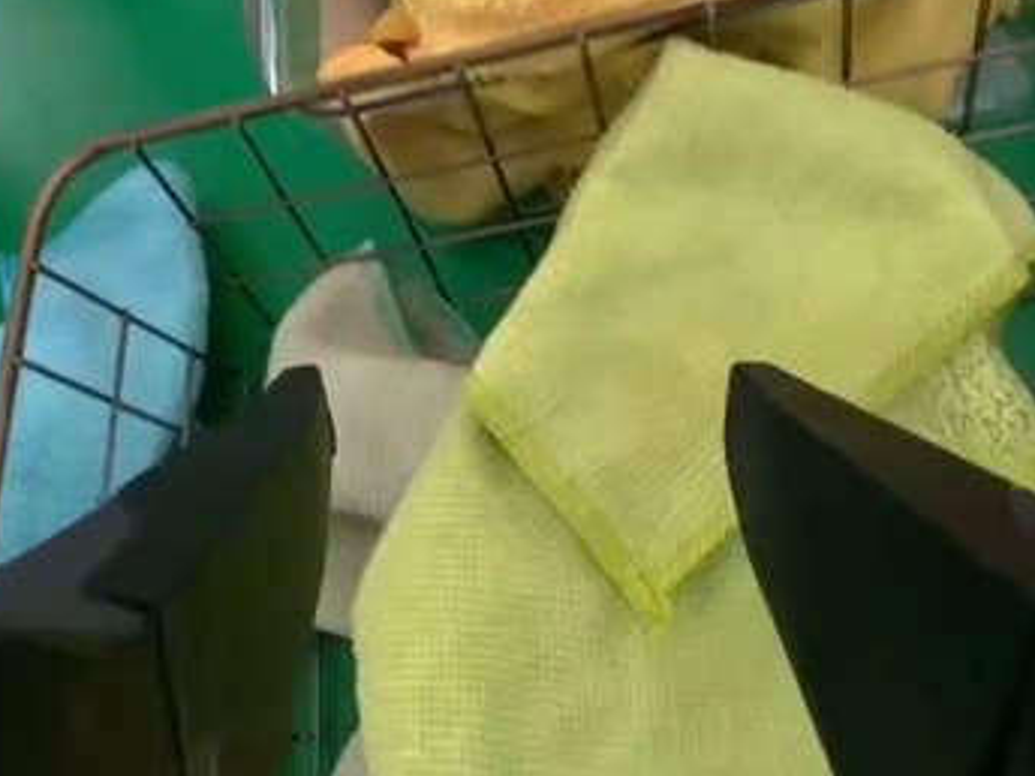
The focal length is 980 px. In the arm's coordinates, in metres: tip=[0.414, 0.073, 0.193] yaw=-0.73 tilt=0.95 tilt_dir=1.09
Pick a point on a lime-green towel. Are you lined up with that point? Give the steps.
Lime-green towel: at (738, 236)
Going straight down, the gripper lands at: (643, 596)
Gap right in the image ≈ 0.029 m
Gap up in the image ≈ 0.071 m
Image right, in the arm's axes = (cos(yaw), sin(yaw)) = (cos(-0.73), sin(-0.73)) = (0.745, -0.667)
Image up, in the arm's axes = (-sin(yaw), cos(yaw)) = (0.667, 0.745)
Move = gap right × image right + gap up × image up = 0.029 × (0.745, -0.667) + 0.071 × (0.667, 0.745) = (0.069, 0.034) m
Target = tip + move = (0.414, 0.073) + (0.069, 0.034) = (0.483, 0.107) m
Length of the move = √(0.069² + 0.034²) = 0.077 m
Lined up (within 0.02 m)? 0.077 ≥ 0.02, so no
